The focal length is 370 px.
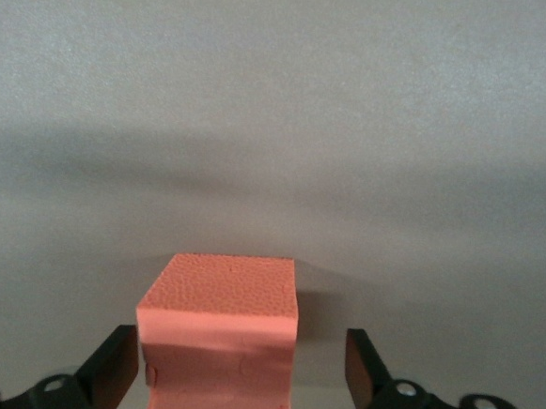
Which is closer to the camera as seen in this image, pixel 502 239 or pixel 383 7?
pixel 383 7

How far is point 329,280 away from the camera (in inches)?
7.03

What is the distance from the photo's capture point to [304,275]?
0.178 meters

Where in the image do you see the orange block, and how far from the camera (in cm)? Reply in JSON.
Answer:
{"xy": [220, 350], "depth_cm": 12.4}

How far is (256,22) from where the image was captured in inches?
6.08

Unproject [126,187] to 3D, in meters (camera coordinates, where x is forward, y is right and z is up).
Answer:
(0.171, -0.069, 0.008)

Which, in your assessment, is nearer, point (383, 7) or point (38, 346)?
point (383, 7)

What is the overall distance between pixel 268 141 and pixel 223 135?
21mm

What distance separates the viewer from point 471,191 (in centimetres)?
16.8

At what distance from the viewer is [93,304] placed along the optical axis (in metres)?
0.184

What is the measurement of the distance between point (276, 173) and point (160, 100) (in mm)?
61

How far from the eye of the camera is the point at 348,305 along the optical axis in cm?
18.1

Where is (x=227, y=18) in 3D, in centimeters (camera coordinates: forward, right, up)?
(15.4, -1.9, 7.9)

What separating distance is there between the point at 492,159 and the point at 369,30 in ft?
0.261

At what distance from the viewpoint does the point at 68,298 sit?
184mm

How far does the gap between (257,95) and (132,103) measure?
0.056 meters

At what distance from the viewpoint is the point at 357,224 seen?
172mm
